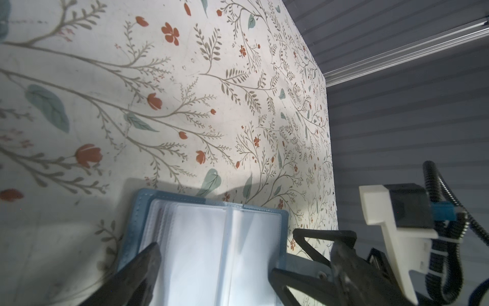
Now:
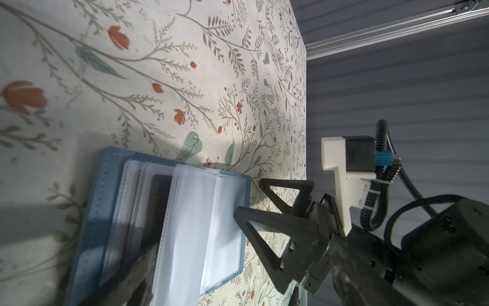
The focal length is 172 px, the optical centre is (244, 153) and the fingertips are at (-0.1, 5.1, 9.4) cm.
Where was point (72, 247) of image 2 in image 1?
[109, 275]
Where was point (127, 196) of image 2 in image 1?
[151, 231]
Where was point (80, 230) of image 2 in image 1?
[116, 259]
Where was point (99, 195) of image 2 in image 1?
[132, 229]
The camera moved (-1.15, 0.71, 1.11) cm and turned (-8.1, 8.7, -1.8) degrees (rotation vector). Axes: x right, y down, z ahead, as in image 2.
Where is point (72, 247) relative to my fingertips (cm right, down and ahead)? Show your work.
Same point in image 1: (109, 275)
Lens distortion: small
Corrected for the turn = (109, 275) rotated by (8.1, -8.7, 1.8) degrees = (72, 251)
Parallax in y = 251 - 247 = 4 px, too small to triangulate
Depth by eye ≈ 8.3 cm
Right of the camera ≈ -8.3 cm
Down from the camera ≈ 4.2 cm
From the fingertips = (right, down, depth) - fingertips = (-8.3, 4.2, 8.3) - (-0.1, 5.1, 9.4) = (-8.2, -0.9, -1.1) cm
Would closing now pinch that exact spot? no
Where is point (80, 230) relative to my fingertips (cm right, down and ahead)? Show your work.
Same point in image 1: (116, 259)
Lens distortion: small
Corrected for the turn = (116, 259) rotated by (8.1, -8.7, 1.8) degrees = (79, 235)
Parallax in y = 235 - 230 = 5 px, too small to triangulate
Depth by eye ≈ 8.4 cm
Right of the camera ≈ -8.0 cm
Down from the camera ≈ 3.5 cm
From the fingertips = (right, down, depth) - fingertips = (-8.0, 3.5, 8.4) - (-0.1, 5.1, 9.4) = (-7.9, -1.6, -1.0) cm
Would closing now pinch that exact spot? no
